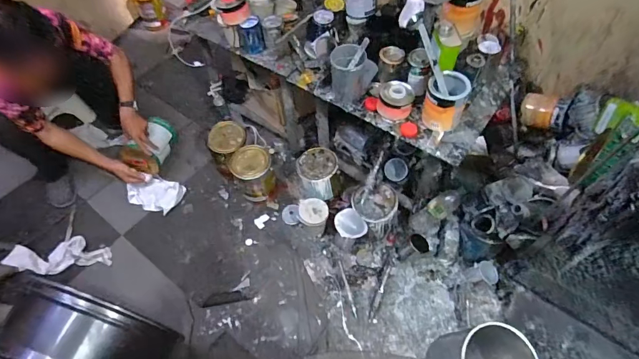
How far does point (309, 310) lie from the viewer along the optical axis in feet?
4.426

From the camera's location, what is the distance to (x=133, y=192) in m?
1.653

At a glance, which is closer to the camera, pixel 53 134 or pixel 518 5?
pixel 518 5

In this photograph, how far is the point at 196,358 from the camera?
1264 millimetres

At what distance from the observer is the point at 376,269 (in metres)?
1.427

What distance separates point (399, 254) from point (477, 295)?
32.6 cm

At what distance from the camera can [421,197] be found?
4.517ft

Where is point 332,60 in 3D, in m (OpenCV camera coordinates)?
(0.037, -0.341, 1.087)

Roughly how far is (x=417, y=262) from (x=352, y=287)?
27.0cm

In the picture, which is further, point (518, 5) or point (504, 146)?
point (504, 146)

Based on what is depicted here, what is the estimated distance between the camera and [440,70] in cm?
103.5

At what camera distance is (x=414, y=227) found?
1.424 m

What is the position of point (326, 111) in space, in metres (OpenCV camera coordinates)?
(0.026, -0.249, 1.393)

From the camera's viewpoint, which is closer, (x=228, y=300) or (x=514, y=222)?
(x=514, y=222)

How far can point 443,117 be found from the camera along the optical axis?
1.023m

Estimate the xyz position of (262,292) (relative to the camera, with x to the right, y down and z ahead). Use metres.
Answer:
(-0.211, 0.419, 1.402)

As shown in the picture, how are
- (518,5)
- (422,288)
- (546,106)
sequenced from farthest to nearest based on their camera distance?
(422,288), (546,106), (518,5)

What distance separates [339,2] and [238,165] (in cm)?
69.9

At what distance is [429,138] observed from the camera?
42.46 inches

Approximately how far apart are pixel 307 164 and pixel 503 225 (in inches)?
28.12

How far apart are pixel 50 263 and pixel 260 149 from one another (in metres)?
0.928

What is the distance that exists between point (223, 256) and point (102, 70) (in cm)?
111.8

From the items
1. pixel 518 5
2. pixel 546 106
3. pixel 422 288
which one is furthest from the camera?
pixel 422 288
